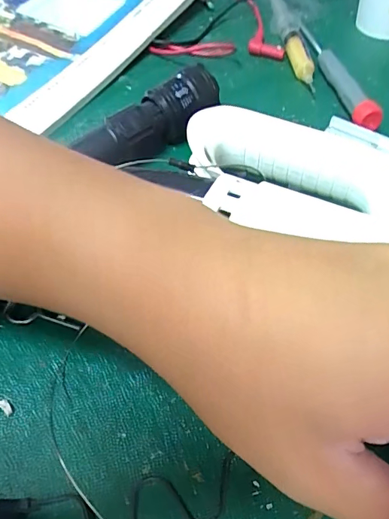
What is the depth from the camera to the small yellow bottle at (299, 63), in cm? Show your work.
Opposite edges: (288, 36), (313, 92)
Physical size across the view: about 5.2 cm
Apparent size = sqrt((313 - 288)^2 + (92 - 36)^2) = 61 px
Focal length: about 420 px
Distance from the camera = focal length * physical size / apparent size = 420 * 5.2 / 61 = 35.8 cm
